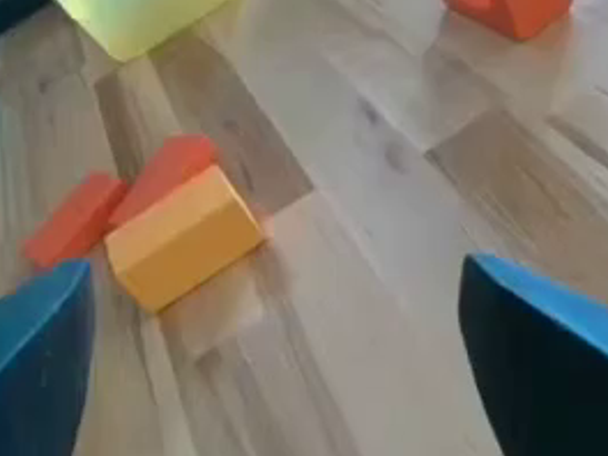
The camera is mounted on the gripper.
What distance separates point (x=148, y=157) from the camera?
Approximately 41.4 cm

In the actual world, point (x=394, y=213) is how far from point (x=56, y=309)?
Approximately 23.0 cm

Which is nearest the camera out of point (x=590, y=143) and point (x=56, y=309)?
Point (x=56, y=309)

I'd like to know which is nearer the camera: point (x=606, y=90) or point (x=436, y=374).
Point (x=436, y=374)

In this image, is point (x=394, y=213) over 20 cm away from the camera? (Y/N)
Y

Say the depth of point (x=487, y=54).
Approximately 34.6 cm

